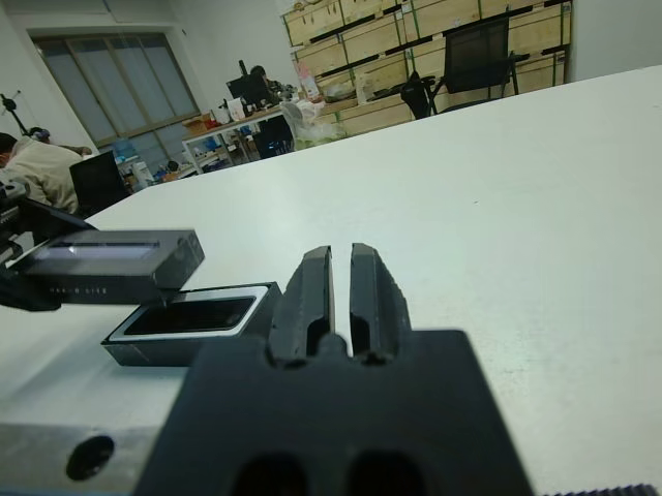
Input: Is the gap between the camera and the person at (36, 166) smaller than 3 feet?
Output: no
